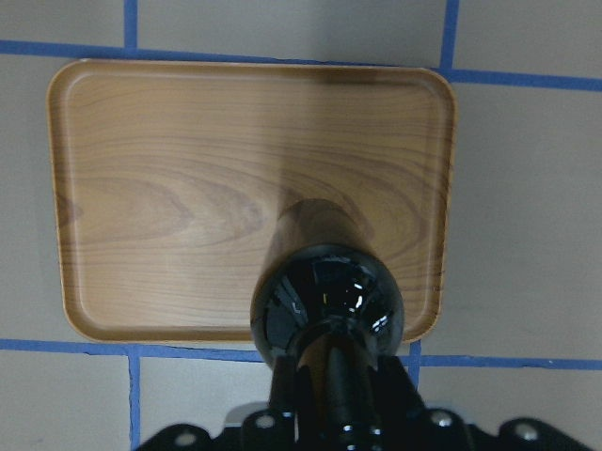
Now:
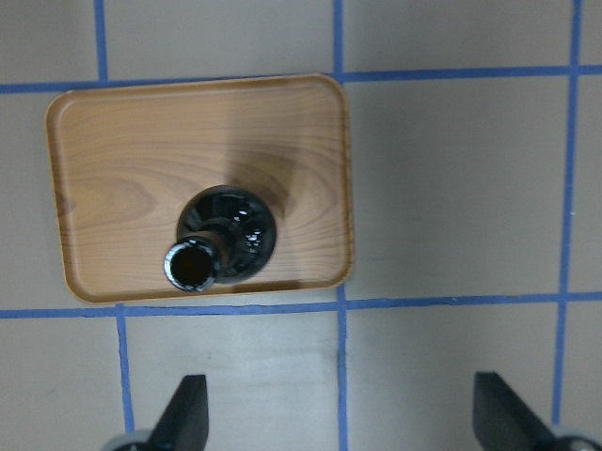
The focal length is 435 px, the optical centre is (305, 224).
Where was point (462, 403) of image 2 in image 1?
out of view
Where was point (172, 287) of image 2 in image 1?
[204, 326]
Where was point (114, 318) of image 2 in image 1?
[125, 358]
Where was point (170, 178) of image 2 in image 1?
[213, 187]
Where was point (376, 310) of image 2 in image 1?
[455, 369]
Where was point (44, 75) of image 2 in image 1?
[50, 33]
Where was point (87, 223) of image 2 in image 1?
[97, 236]
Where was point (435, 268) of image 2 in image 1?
[533, 323]
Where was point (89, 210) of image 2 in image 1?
[102, 221]
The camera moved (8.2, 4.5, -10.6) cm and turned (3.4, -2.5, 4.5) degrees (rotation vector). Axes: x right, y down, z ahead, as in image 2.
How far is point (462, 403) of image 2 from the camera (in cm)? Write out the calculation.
Match in image 1: out of view, so can't triangulate
Depth ~ 49.1 cm
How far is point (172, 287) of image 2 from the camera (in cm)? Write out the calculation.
Match in image 1: (204, 326)
Lens distortion: small
Corrected for the turn = (204, 326) rotated by (-3.4, 2.5, -4.5) degrees = (232, 360)
Disparity in y = 360 - 287 = 73 px
Pixels from centre = 360 - 224 = 136 px
Depth = (focal length * move down - pixels from centre * move ahead) / disparity = (435 * 4.5 - 136 * (-10.6)) / 73 = (1957.5 - (-1441.6)) / 73 = 3399.1 / 73 = 46.6 cm
